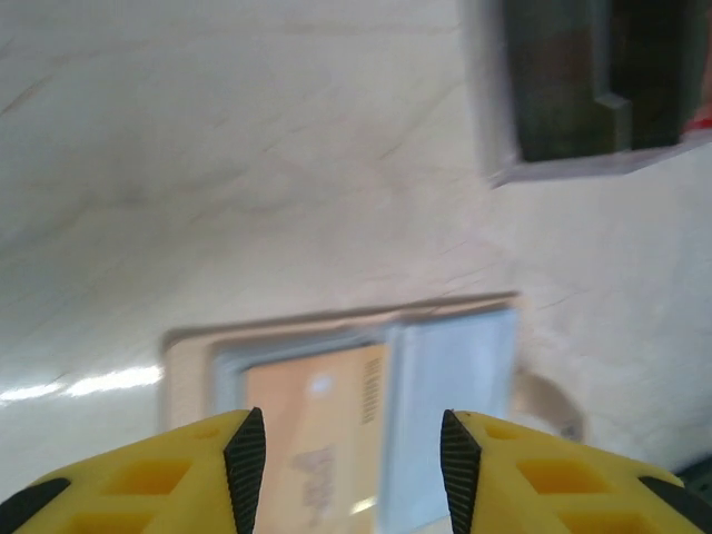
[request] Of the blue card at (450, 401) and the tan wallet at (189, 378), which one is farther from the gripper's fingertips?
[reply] blue card
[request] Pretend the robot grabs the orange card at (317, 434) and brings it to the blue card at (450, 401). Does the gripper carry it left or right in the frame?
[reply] right
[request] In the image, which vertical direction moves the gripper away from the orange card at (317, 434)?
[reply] up
